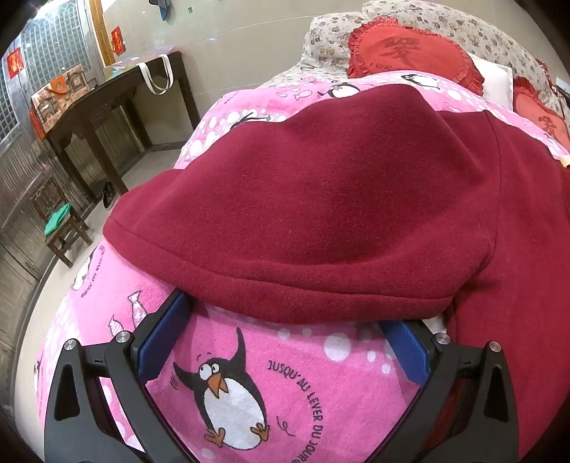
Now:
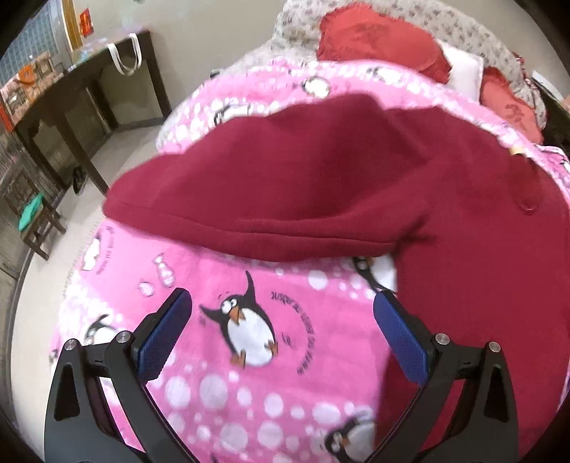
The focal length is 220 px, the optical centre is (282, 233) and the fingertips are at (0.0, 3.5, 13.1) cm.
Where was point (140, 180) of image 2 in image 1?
[139, 197]
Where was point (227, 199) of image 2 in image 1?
[221, 231]
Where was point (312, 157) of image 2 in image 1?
[337, 175]
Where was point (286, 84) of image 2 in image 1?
[310, 93]
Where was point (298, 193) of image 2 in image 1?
[315, 226]
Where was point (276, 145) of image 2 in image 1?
[292, 157]
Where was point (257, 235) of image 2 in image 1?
[253, 286]
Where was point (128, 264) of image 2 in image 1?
[107, 294]
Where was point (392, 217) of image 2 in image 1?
[446, 258]
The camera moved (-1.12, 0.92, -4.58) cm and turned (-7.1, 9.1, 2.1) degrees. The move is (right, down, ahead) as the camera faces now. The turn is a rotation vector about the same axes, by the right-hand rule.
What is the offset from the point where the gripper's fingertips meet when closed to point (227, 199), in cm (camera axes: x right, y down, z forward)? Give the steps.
In image 1: (221, 231)
Lens distortion: small
With the camera's turn undone = (221, 231) rotated by (7.1, -9.1, -2.1) degrees = (180, 206)
Disparity in x = 180 - 227 = -47 px
Pixels from centre = 180 - 282 = -102 px
Depth = (focal length * move right - pixels from centre * move ahead) / disparity = (220 * (-1.12) - (-102) * (-4.58)) / (-47) = (-246.4 - 467.16) / (-47) = -713.56 / (-47) = 15.2 cm
Right of the camera = (x - centre x) * depth / focal length = (227 - 282) * 15.2 / 220 = -3.8 cm
Down from the camera = (y - centre y) * depth / focal length = (199 - 233) * 15.2 / 220 = -2.3 cm
Offset = (right, down, depth) - fingertips = (-3.8, -2.3, 15.2) - (0.0, 3.5, 13.1) = (-3.8, -5.8, 2.1) cm
Between the fingers? no
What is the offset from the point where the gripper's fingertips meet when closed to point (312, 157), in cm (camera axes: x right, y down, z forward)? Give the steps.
In image 1: (337, 175)
Lens distortion: small
With the camera's turn undone = (337, 175) rotated by (7.1, -9.1, -2.1) degrees = (300, 145)
Disparity in x = 300 - 312 = -12 px
Pixels from centre = 300 - 282 = 18 px
Depth = (focal length * move right - pixels from centre * move ahead) / disparity = (220 * (-1.12) - 18 * (-4.58)) / (-12) = (-246.4 - (-82.44)) / (-12) = -163.96 / (-12) = 13.7 cm
Right of the camera: about 2.0 cm
Down from the camera: about -4.9 cm
Offset = (right, down, depth) - fingertips = (2.0, -4.9, 13.7) - (0.0, 3.5, 13.1) = (2.0, -8.4, 0.6) cm
Between the fingers? no
